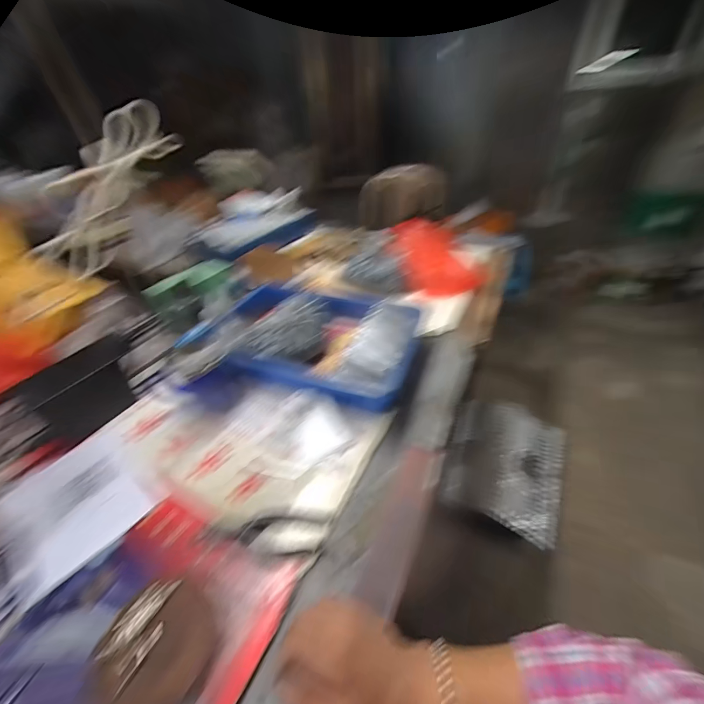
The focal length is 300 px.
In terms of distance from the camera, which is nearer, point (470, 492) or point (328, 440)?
point (328, 440)

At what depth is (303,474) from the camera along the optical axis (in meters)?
0.46

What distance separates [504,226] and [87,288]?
2.30 metres

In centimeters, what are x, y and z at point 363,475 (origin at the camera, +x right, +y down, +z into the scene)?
(1.7, 18.1, 44.6)

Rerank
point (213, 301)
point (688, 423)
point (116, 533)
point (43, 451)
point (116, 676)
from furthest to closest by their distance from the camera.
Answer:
point (688, 423)
point (213, 301)
point (43, 451)
point (116, 533)
point (116, 676)

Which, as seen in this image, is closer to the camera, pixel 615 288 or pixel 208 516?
pixel 208 516

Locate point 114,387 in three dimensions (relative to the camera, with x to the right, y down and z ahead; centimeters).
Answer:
(-42.7, 6.3, 54.4)

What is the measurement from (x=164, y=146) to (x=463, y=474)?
1.16 metres

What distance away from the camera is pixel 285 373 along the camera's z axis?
1.957 feet

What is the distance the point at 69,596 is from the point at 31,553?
0.280 feet

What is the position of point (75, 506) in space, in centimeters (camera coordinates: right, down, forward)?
(-39.2, 22.0, 43.0)

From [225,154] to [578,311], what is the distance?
2.26 meters

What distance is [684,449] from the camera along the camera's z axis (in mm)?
1513

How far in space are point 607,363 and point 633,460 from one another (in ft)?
1.83

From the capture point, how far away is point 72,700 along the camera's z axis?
284 millimetres

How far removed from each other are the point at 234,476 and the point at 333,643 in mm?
266

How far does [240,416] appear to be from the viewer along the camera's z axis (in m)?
0.54

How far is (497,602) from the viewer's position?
84.4 cm

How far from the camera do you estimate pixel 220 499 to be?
1.410 ft

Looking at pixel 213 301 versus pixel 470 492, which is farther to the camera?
pixel 470 492

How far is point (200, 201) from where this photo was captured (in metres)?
1.19

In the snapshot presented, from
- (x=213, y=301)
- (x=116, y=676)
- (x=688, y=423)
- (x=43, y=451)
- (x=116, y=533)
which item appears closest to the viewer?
(x=116, y=676)

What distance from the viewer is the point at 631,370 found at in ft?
5.73
